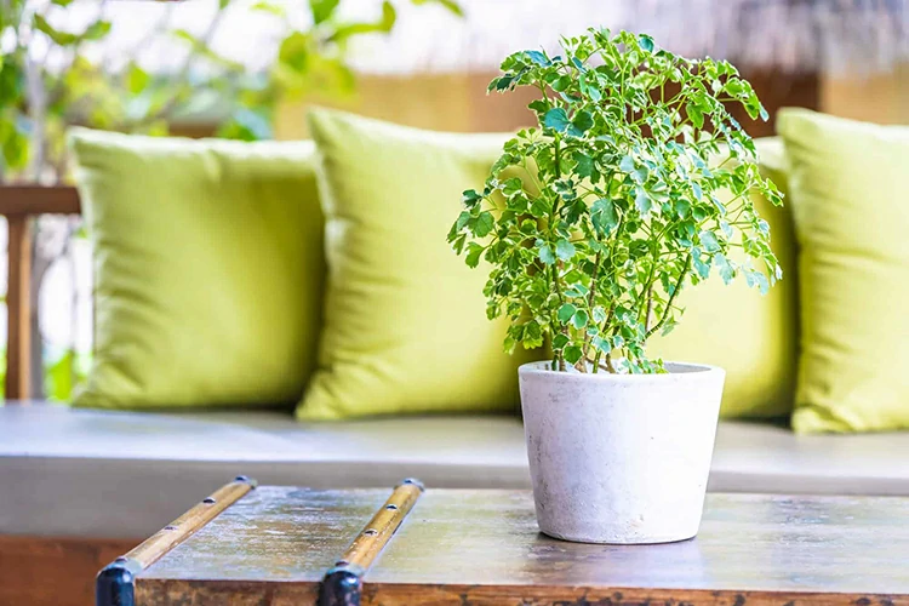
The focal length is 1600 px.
From where the picture was taken, the green pillow located at (404, 275) is about 6 feet away.
The z-distance from the camera to the potted plant located at (616, 273) is 4 feet.
The photo places the pot rim located at (624, 377) at a depth of 4 feet.
Comparing the white ceramic pot located at (621, 450) with point (485, 342), the nearer to the camera is the white ceramic pot located at (621, 450).
From where the picture was taken, point (109, 200) is about 7 feet away.
